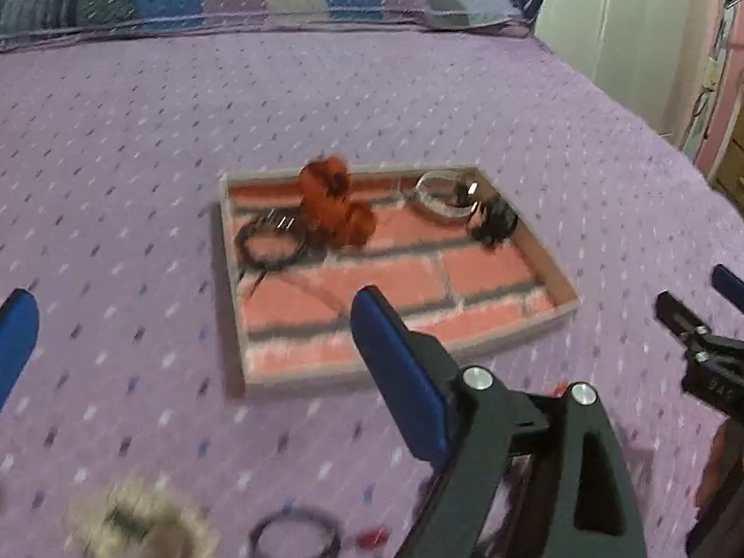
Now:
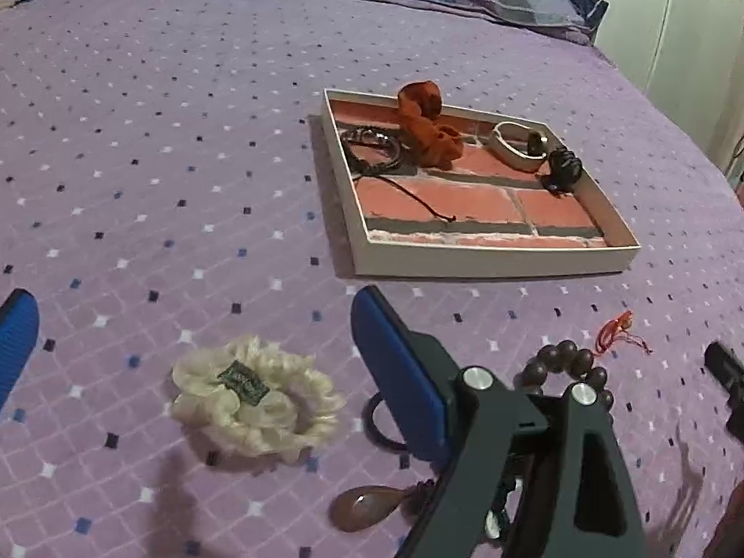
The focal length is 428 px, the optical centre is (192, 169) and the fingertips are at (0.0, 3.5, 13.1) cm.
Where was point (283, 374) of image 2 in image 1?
[160, 518]
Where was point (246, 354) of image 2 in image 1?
[127, 499]
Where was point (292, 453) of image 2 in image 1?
out of view
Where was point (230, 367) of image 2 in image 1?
[113, 511]
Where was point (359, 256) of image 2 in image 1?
[245, 385]
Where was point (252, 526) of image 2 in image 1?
out of view
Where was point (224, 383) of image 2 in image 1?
[109, 525]
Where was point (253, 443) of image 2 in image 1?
out of view
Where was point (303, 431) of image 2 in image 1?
out of view
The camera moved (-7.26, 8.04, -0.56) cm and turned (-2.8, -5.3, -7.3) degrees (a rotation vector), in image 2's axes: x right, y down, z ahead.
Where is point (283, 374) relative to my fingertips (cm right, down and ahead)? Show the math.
Match in image 1: (160, 518)
Lens distortion: too large to triangulate
Depth ~ 19.8 cm
Right of the camera ~ 4.7 cm
Down from the camera ~ 10.5 cm
From the fingertips = (right, down, depth) - fingertips = (4.7, 10.5, 19.8) - (0.0, 3.5, 13.1) = (4.7, 7.0, 6.7) cm
Is that point where the fingertips would close? no
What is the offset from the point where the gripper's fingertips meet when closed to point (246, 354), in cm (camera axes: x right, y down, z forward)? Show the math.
Match in image 1: (127, 499)
Lens distortion: too large to triangulate
Depth ~ 21.5 cm
Right of the camera ~ 3.0 cm
Down from the camera ~ 10.0 cm
From the fingertips = (right, down, depth) - fingertips = (3.0, 10.0, 21.5) - (0.0, 3.5, 13.1) = (3.0, 6.5, 8.4) cm
Is that point where the fingertips would close? no
